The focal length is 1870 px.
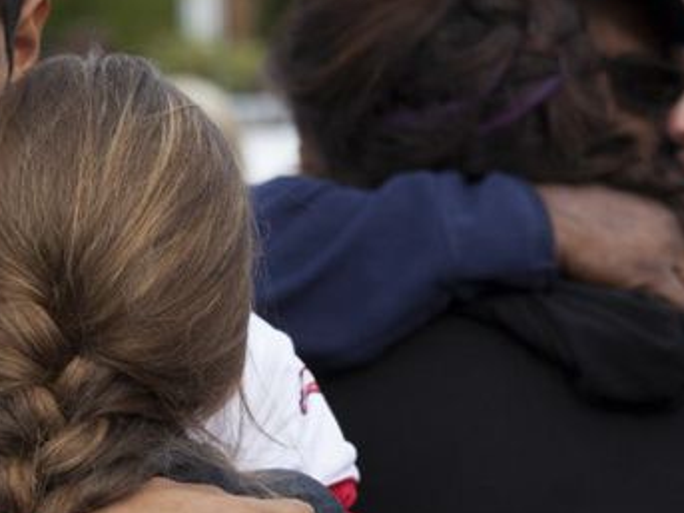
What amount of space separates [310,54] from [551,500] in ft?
2.41

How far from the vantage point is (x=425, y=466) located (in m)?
2.49

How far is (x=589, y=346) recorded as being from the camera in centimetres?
249

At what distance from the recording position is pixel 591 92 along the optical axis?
268 cm

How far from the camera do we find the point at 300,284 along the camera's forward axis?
2.55 metres

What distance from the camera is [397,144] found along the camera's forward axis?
2671mm

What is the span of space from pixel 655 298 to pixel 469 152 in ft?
1.08

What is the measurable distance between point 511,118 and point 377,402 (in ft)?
1.46

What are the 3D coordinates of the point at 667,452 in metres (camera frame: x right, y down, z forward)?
(0.45, 0.27, 2.54)

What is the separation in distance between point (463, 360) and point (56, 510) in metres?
0.90

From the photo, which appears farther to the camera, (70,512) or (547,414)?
(547,414)

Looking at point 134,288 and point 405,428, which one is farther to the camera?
point 405,428

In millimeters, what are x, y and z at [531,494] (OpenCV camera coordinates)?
(254, 318, 2482)

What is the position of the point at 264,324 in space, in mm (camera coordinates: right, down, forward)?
(-92, 80, 2199)

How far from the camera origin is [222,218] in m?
1.87

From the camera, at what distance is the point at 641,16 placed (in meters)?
3.00

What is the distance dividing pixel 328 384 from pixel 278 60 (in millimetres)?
541

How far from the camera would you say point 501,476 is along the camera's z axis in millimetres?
2481

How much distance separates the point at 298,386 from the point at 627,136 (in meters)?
0.82

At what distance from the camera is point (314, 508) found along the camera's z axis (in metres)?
1.92
